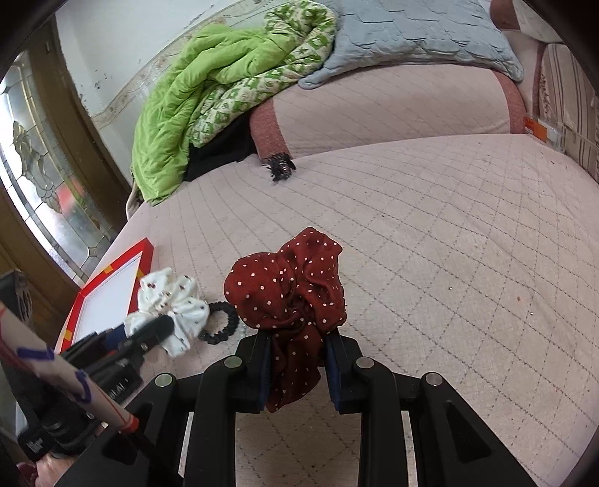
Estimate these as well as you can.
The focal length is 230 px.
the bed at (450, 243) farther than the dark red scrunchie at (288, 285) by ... 10 cm
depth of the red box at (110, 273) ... 41 cm
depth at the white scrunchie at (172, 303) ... 18 cm
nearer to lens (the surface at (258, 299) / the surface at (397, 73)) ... the surface at (258, 299)
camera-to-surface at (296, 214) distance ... 33 cm
